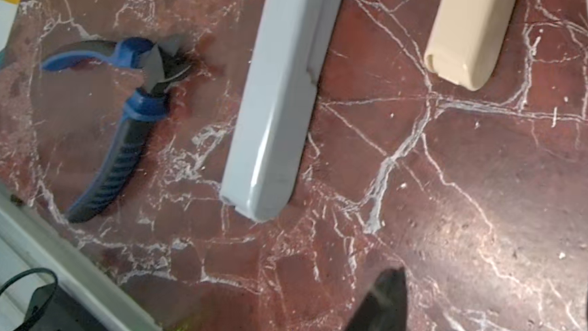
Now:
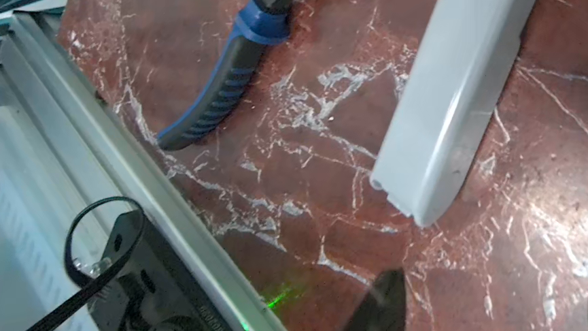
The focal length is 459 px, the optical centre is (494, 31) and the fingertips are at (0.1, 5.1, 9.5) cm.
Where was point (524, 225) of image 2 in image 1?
[332, 209]
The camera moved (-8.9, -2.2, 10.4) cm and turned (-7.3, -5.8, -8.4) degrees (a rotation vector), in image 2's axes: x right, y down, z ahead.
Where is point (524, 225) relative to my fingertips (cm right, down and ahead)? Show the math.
Match in image 1: (332, 209)
Lens distortion: small
With the camera's turn undone = (332, 209) rotated by (7.3, 5.8, 8.4) degrees = (369, 120)
Shift in x = 369 − 524 = -155 px
Pixels from centre = 369 − 494 = -125 px
Depth = (focal length × move right − pixels from centre × move ahead) ÷ shift = (459 × (-8.9) − (-125) × 10.4) ÷ (-155) = (-4085.1 − (-1300)) ÷ (-155) = -2785.1 ÷ (-155) = 18.0 cm
Right of the camera ≈ 1.2 cm
Down from the camera ≈ 7.1 cm
From the fingertips = (right, down, depth) − fingertips = (1.2, 7.1, 18.0) − (0.1, 5.1, 9.5) = (1.1, 2.0, 8.5) cm
Would the fingertips close on that exact spot? no
